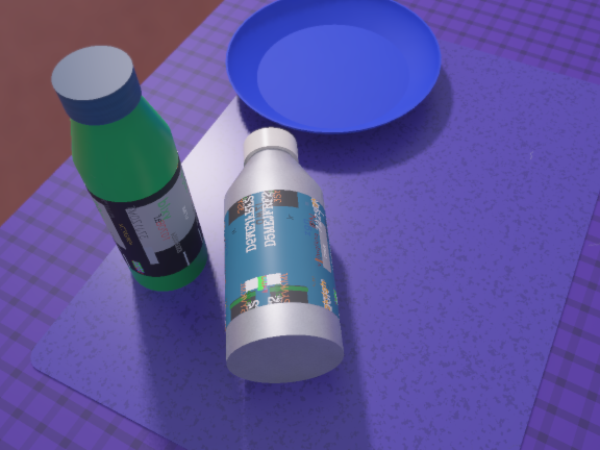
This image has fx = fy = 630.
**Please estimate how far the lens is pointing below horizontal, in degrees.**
55

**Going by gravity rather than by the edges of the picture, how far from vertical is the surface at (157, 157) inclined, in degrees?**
17

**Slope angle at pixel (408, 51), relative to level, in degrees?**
34

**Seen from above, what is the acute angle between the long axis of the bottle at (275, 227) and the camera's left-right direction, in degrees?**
85

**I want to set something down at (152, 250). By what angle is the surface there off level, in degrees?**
90

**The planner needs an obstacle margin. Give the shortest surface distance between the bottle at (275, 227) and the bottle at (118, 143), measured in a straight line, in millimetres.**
13

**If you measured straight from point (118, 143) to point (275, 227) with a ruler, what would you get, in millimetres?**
79

